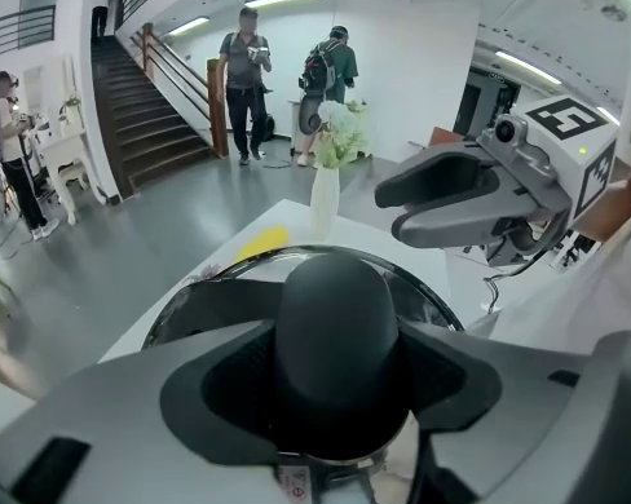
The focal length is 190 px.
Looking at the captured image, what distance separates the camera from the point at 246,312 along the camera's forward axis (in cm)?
13.2

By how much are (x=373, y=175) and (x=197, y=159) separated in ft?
7.867

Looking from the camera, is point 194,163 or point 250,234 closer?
point 250,234

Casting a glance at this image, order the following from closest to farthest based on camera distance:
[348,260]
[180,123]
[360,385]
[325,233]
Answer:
[360,385] → [348,260] → [325,233] → [180,123]

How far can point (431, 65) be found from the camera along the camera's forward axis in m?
1.568

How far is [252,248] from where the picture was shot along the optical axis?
455mm

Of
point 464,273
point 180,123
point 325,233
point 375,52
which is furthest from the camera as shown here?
point 180,123

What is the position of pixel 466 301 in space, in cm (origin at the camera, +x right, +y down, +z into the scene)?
(116.5, 42.8, 128.1)

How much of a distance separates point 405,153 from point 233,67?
251.5 cm

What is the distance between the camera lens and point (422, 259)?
0.529 metres

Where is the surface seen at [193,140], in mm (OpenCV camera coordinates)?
(-1720, -1475, 2207)

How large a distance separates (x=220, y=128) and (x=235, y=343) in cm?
290.9

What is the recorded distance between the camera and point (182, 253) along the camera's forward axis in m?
1.220

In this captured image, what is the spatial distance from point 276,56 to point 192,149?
204.8 centimetres

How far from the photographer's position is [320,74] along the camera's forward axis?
1.483 meters

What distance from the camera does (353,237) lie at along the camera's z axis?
0.583 m

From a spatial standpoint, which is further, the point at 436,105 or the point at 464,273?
the point at 436,105

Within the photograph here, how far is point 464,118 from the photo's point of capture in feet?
10.731

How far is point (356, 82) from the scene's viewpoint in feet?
6.934

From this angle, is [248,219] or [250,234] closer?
[250,234]

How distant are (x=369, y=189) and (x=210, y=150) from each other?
225.6 centimetres

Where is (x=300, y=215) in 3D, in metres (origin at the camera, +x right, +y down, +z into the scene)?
(-0.051, -0.124, 0.652)

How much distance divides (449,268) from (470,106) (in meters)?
4.638
